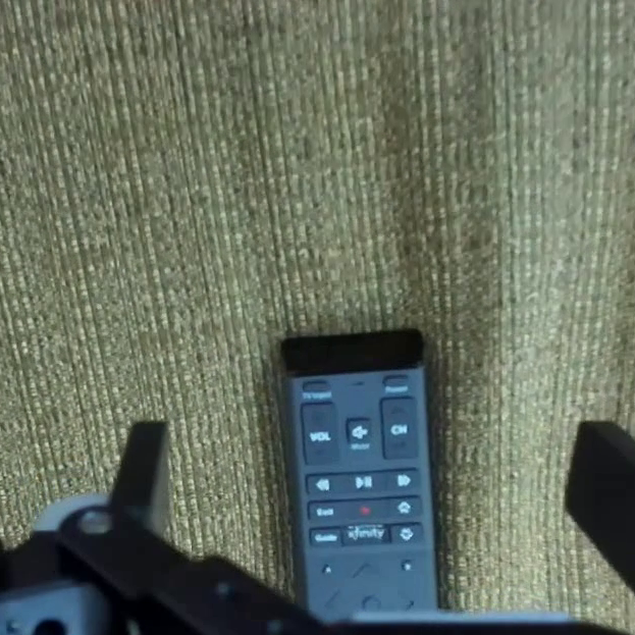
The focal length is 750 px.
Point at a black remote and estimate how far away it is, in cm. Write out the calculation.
Pixel: (356, 375)
Endpoints: (290, 480), (432, 471)
Apparent size = sqrt((432 - 290)**2 + (480 - 471)**2) = 142 px
Physical size ~ 4.5 cm
Distance from the camera = focal length * physical size / apparent size = 750 * 4.5 / 142 = 23.8 cm
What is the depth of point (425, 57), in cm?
22.4
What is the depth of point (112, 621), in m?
0.112
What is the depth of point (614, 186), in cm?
22.9
